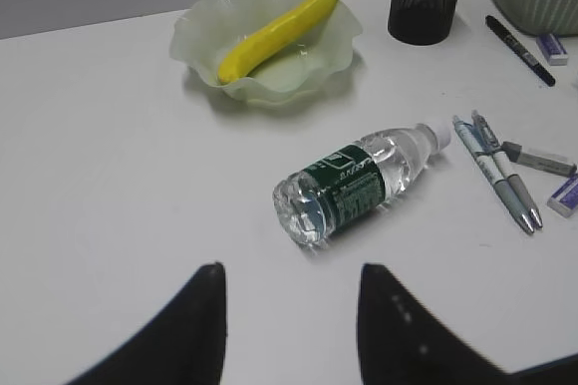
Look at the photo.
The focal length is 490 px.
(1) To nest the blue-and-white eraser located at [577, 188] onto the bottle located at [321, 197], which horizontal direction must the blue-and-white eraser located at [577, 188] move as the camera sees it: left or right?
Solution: left
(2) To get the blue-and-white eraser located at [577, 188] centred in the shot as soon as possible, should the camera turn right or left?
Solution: right
